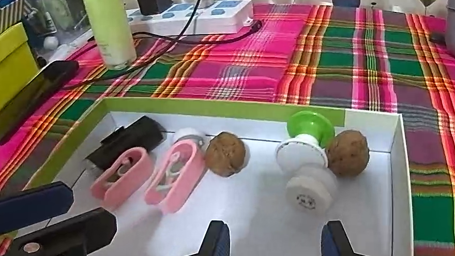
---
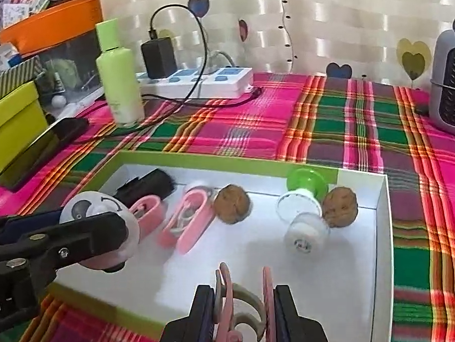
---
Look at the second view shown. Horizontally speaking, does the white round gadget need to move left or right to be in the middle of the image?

Right

